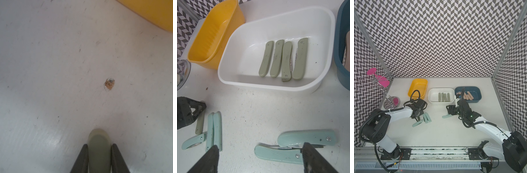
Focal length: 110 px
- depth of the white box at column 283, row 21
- 26.0cm
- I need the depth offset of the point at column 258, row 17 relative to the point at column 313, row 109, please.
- 16.8cm
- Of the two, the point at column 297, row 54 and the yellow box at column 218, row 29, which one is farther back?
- The yellow box at column 218, row 29
